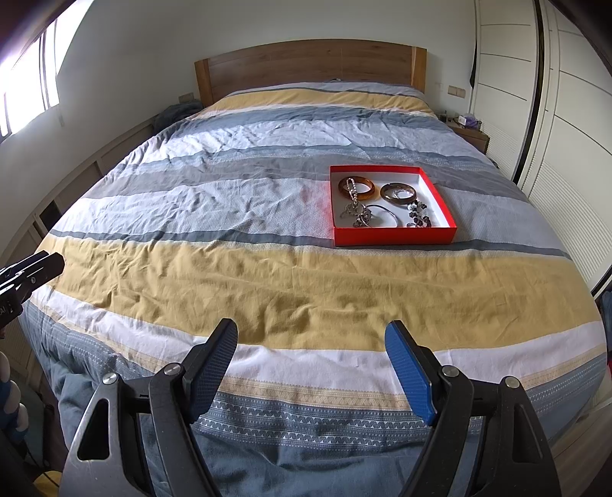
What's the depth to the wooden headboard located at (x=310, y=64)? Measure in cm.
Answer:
133.1 centimetres.
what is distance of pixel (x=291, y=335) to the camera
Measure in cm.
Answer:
The depth is 27.2 centimetres.
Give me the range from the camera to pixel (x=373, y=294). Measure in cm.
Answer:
Somewhere near 29.6 centimetres.
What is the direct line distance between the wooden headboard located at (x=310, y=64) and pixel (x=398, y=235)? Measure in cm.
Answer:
It's about 175.9 centimetres.
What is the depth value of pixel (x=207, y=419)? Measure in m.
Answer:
Around 0.190 metres.
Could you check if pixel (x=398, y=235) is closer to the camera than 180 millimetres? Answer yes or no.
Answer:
No.
